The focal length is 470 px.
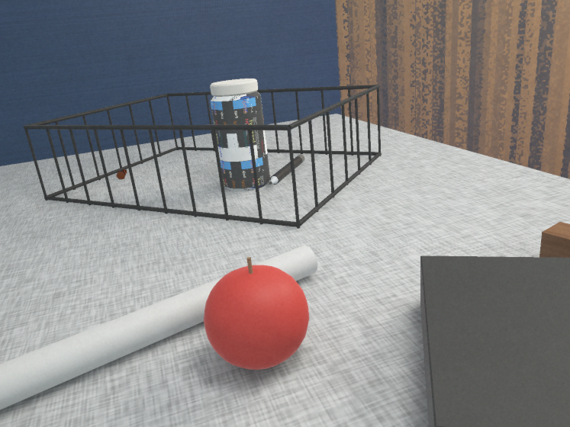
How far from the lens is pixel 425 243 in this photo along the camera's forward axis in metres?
0.43

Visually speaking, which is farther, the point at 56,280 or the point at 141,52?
the point at 141,52

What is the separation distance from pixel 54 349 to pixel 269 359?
133 millimetres

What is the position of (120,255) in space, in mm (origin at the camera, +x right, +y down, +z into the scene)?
(-165, 42, 471)

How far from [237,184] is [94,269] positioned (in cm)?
22.9

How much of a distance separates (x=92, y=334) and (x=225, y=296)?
9.7 centimetres

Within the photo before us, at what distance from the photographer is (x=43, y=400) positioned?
28.2 centimetres

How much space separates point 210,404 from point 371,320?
0.12m

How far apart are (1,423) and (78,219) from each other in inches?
13.84

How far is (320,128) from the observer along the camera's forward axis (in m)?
0.98

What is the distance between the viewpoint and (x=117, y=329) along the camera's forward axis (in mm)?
303

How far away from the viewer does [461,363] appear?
21.8 cm

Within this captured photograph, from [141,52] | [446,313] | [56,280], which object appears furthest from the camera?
[141,52]

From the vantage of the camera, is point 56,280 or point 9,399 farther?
point 56,280

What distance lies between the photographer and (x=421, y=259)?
317mm

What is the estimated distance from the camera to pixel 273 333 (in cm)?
26.1

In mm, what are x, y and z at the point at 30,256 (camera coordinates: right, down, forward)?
(-266, 45, 491)

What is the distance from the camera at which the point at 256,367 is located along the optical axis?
0.27 meters

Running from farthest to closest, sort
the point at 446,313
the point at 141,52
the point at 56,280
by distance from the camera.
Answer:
the point at 141,52, the point at 56,280, the point at 446,313

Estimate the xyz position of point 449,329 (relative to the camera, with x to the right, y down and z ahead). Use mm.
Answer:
(86, 60, 242)

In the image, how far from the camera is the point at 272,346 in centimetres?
26.3

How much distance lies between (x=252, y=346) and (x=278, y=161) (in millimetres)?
523
